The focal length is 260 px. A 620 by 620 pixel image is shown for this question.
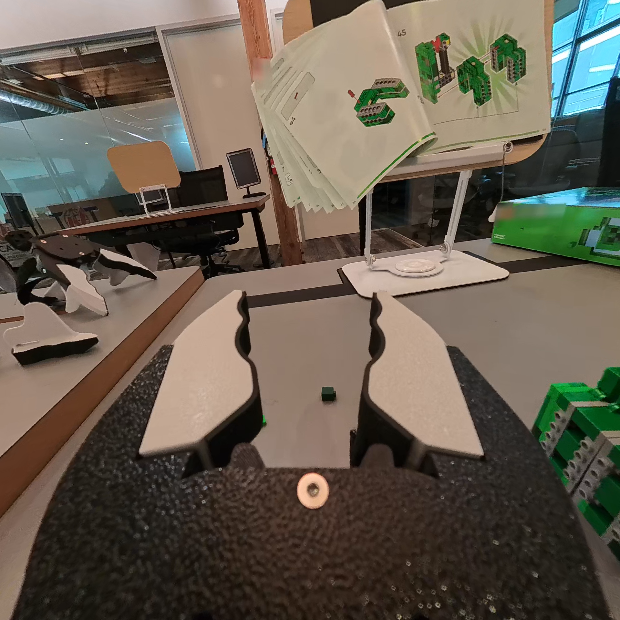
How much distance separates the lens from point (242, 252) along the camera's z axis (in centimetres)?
366.9

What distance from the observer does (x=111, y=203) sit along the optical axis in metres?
3.540

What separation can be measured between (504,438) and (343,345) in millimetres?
221

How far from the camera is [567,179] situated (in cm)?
267.7

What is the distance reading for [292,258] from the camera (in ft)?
8.341

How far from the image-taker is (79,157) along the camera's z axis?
3280 mm

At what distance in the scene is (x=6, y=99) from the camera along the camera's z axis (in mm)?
2993

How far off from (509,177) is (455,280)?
142.13 inches

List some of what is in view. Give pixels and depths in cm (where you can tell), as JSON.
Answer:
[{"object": "small dark green brick", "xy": [328, 394], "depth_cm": 21.1}, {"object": "white stand", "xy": [422, 272], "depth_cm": 41.3}, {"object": "open instruction booklet", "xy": [402, 84], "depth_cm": 28.1}, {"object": "green box", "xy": [563, 228]}]

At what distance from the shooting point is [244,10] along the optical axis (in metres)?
1.773

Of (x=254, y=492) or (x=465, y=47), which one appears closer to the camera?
(x=254, y=492)

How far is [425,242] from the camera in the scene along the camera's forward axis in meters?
2.872

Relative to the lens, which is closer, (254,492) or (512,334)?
(254,492)

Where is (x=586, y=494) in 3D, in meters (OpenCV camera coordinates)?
(0.126, 0.084, 0.118)

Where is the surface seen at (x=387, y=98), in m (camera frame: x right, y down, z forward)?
(0.084, -0.229, 0.282)

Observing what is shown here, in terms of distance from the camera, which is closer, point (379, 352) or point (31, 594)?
point (31, 594)

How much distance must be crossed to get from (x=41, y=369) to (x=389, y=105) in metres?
0.451

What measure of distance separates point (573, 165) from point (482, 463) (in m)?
4.008
